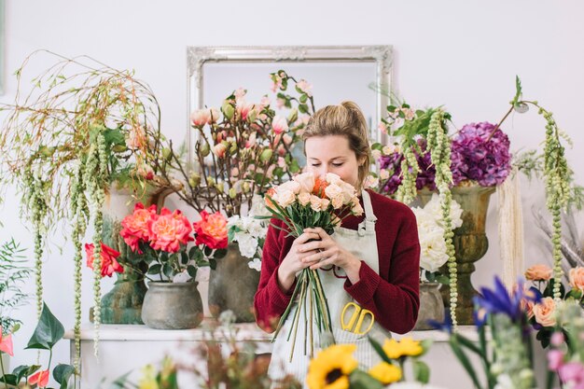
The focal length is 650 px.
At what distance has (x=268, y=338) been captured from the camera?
2.21m

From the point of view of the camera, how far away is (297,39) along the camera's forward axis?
8.96 feet

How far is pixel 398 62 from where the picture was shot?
2707mm

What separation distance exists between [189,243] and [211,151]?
42 cm

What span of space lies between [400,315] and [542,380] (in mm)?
938

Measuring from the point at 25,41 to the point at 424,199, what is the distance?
1788 millimetres

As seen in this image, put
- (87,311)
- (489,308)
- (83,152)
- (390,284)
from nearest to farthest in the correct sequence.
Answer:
1. (489,308)
2. (390,284)
3. (83,152)
4. (87,311)

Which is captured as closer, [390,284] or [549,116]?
[390,284]

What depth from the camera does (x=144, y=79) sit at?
2713 millimetres

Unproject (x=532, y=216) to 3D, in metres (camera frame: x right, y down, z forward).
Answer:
(1.00, 0.09, 2.70)

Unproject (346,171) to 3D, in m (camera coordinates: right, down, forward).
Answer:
(0.14, -0.06, 1.71)

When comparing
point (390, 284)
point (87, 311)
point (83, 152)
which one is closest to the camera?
point (390, 284)

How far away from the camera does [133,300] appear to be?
247 cm

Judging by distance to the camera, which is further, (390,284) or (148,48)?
(148,48)

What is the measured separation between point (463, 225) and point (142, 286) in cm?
125

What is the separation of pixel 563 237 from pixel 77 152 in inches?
76.1

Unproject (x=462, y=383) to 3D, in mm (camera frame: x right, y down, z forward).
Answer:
(600, 667, 2275)

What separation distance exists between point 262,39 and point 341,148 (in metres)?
1.17

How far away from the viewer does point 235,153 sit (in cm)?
253

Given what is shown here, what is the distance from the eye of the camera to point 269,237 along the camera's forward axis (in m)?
1.83

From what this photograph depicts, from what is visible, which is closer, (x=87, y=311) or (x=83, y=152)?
(x=83, y=152)

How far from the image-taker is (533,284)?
2.58 meters

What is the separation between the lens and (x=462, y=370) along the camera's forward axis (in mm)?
2279
